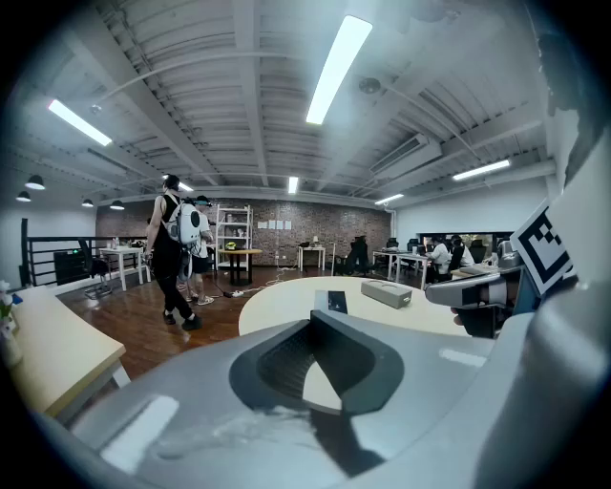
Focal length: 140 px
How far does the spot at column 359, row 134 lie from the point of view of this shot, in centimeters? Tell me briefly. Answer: Looking through the camera, the spot at column 359, row 134 is about 190.8 cm away.
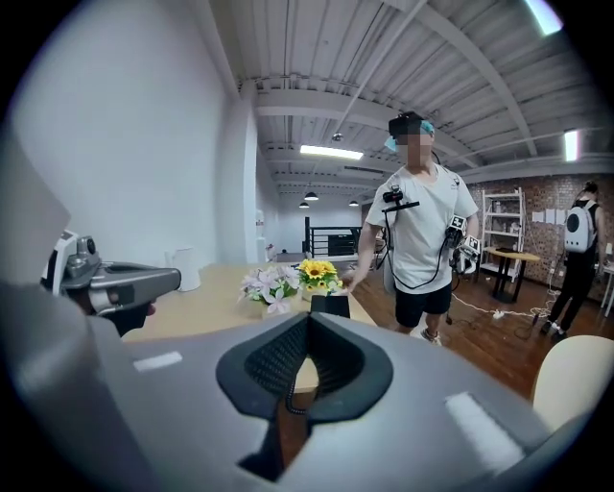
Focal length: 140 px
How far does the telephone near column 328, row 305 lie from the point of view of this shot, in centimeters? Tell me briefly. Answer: Looking through the camera, the telephone near column 328, row 305 is about 41.3 cm away.
